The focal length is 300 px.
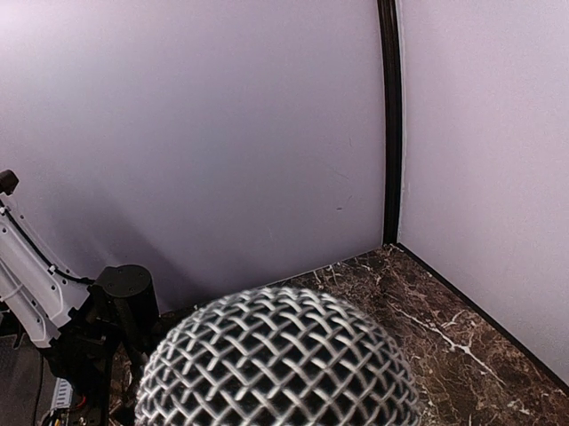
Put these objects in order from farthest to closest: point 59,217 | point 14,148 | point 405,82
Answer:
point 405,82, point 59,217, point 14,148

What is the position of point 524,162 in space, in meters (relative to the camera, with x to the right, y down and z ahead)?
(0.395, -0.081, 0.367)

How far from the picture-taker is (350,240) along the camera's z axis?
77.5 centimetres

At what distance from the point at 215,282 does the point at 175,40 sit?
1.731 feet

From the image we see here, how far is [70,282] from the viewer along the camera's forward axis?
0.32m

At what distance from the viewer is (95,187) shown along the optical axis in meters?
0.53

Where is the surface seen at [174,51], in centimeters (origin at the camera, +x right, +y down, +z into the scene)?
(-18.3, -29.2, 47.6)

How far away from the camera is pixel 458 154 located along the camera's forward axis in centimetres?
50.9

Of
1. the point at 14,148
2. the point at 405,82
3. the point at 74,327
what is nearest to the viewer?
the point at 74,327

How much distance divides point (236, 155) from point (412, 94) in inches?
15.96

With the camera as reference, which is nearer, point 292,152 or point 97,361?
point 97,361

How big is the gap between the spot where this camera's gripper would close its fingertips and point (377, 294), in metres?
0.56

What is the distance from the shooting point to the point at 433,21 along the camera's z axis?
45.1 cm

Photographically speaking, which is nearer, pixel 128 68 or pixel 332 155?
pixel 128 68

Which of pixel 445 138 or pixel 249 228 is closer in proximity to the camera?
pixel 445 138

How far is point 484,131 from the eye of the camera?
43.2 centimetres

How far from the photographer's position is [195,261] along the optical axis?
65.7 cm

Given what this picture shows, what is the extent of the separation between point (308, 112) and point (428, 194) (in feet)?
1.06

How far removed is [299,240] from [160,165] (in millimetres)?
362

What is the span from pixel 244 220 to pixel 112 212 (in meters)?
0.28

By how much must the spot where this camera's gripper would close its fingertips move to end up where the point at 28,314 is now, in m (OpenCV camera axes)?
(-0.359, 0.095, 0.230)

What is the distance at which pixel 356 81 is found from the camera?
1.992ft

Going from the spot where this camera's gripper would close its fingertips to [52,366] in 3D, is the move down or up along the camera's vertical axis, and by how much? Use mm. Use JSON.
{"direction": "down", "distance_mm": 194}

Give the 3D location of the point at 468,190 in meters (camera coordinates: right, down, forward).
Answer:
(0.370, -0.045, 0.504)

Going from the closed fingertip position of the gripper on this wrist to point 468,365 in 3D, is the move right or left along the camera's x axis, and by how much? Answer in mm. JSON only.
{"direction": "right", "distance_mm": 322}

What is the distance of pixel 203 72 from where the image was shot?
20.01 inches

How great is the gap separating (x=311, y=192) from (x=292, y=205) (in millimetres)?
52
